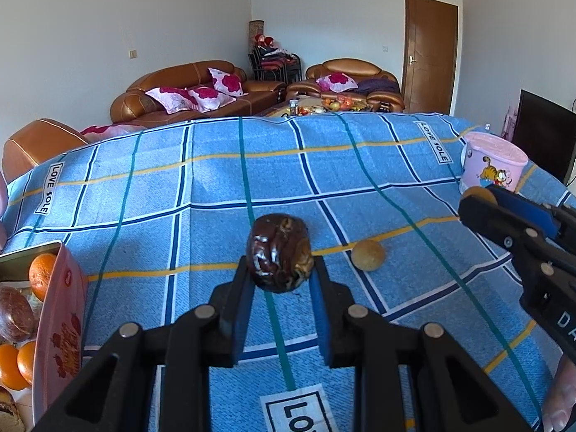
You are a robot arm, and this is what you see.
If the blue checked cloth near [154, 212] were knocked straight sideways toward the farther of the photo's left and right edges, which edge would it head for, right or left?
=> right
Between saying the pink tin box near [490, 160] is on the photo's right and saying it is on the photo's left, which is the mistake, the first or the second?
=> the second
